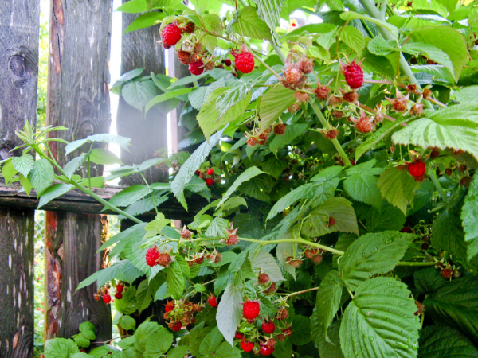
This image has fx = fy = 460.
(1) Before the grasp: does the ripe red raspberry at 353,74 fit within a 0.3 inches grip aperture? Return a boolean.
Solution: false
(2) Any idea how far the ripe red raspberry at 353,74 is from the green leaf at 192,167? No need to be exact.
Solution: Best guess: 7 inches.
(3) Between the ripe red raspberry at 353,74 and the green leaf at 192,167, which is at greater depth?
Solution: Farther: the green leaf
